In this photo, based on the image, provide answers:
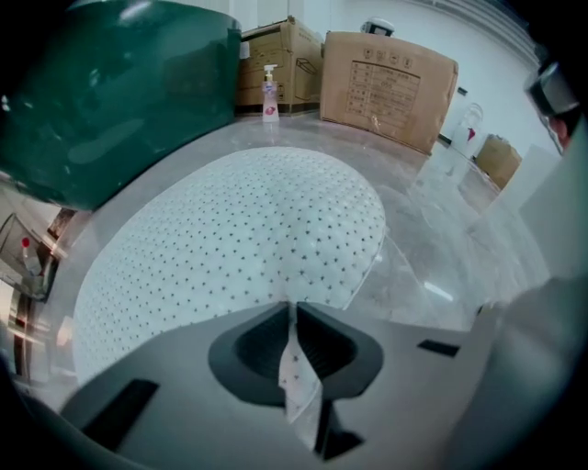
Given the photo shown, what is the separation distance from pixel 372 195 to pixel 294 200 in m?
0.131

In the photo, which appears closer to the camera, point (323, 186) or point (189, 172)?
point (323, 186)

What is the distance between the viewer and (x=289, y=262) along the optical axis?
0.458 feet

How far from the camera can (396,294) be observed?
116 millimetres

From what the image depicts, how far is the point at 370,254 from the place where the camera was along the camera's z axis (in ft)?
0.462

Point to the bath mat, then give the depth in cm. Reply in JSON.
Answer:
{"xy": [239, 229], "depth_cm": 16.1}

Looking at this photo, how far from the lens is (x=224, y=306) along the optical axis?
11.1 cm

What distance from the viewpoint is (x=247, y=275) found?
0.420 ft

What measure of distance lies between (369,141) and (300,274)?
0.542m

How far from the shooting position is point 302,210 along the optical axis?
0.583ft

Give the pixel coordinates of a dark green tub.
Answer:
(119, 83)

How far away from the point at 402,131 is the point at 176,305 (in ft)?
2.802

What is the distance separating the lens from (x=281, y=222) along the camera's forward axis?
0.166m

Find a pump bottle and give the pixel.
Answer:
(270, 92)

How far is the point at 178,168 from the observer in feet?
0.940

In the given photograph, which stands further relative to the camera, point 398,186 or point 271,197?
point 398,186

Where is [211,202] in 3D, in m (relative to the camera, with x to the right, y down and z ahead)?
(-0.124, -0.050, 0.193)

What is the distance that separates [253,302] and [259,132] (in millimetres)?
534

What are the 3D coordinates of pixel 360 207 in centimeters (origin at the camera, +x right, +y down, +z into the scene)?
(9.9, -4.0, 18.5)

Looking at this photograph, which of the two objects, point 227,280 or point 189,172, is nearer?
point 227,280
